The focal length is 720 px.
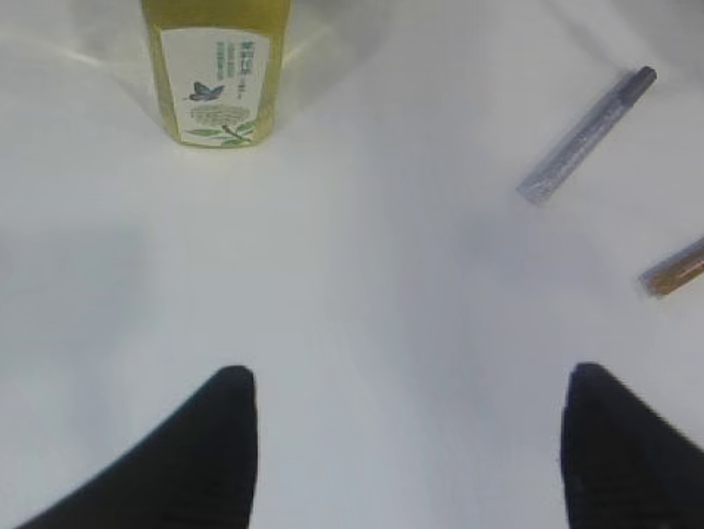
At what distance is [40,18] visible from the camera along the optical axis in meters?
0.409

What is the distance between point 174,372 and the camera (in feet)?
1.237

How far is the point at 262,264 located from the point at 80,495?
1.031ft

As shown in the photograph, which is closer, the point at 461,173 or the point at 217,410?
the point at 217,410

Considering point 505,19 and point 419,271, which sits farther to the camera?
point 505,19

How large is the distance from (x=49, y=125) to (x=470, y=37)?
0.253 meters

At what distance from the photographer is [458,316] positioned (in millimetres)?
409

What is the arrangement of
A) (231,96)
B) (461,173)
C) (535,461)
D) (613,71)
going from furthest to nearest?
(613,71)
(461,173)
(535,461)
(231,96)

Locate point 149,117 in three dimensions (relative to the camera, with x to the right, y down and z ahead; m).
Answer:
(-0.111, -0.082, 0.406)

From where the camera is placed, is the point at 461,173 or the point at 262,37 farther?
the point at 461,173

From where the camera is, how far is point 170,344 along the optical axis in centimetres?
38.0

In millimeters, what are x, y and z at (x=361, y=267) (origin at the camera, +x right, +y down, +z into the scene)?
(5, 2, 406)

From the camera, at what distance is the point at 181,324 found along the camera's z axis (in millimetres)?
383

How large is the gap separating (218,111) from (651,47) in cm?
30.3

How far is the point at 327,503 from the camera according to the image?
0.375 metres

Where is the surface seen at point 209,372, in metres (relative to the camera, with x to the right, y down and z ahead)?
(-0.072, 0.054, 0.380)

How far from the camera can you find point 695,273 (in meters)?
0.430

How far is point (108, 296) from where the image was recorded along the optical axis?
380mm

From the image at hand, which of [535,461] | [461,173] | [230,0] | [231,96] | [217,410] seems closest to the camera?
[217,410]

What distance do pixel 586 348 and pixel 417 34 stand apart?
21.8cm

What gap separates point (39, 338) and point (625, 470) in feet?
1.101

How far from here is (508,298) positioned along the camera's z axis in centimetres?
41.6

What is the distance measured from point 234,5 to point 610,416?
0.234 m
